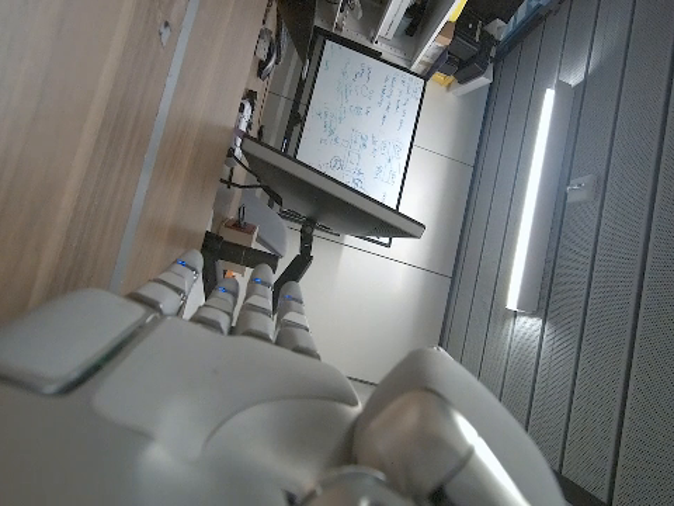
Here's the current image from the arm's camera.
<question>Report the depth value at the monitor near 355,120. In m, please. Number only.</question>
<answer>2.06</answer>
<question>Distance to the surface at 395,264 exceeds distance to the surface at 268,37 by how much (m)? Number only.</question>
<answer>1.54</answer>
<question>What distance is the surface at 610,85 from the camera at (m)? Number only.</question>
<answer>1.68</answer>
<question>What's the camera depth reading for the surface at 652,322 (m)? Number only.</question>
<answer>1.26</answer>
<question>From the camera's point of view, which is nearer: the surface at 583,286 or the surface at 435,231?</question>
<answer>surface at 583,286</answer>
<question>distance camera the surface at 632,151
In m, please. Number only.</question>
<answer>1.50</answer>
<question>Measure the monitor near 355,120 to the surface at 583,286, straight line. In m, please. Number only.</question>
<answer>1.49</answer>
